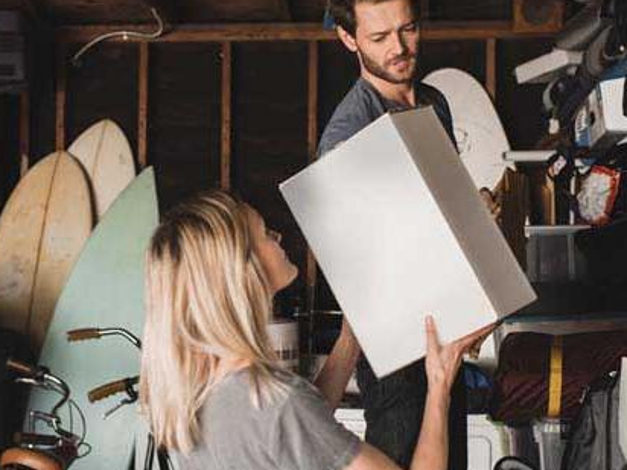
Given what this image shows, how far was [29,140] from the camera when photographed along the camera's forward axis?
426 cm

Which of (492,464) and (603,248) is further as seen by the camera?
(492,464)

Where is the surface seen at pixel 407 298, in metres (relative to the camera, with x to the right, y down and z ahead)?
(0.14, 0.10, 1.44)

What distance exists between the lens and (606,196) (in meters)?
2.60

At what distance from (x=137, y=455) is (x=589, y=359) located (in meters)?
1.80

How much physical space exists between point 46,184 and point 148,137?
1.67 ft

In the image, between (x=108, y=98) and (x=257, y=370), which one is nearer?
(x=257, y=370)

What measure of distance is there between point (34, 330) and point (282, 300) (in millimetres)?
1100

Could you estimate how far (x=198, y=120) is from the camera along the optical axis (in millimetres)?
4277

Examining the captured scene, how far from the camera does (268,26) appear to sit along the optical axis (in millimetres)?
4244

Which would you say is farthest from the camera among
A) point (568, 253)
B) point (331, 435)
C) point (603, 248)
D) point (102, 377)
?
point (102, 377)

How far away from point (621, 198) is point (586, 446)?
795 mm

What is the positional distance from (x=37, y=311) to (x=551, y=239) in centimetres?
217

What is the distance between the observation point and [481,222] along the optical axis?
1464 mm

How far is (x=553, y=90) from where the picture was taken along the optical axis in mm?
3491

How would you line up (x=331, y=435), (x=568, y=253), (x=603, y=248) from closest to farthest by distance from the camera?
(x=331, y=435) < (x=603, y=248) < (x=568, y=253)

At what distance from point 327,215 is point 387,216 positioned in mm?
122

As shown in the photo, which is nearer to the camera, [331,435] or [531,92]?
[331,435]

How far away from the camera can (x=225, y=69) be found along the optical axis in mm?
4212

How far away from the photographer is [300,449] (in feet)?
4.32

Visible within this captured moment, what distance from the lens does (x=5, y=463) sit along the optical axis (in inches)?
96.2

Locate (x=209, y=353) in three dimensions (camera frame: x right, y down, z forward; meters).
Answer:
(-0.16, 0.18, 1.39)

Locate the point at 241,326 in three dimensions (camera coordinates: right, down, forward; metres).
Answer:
(-0.11, 0.14, 1.38)
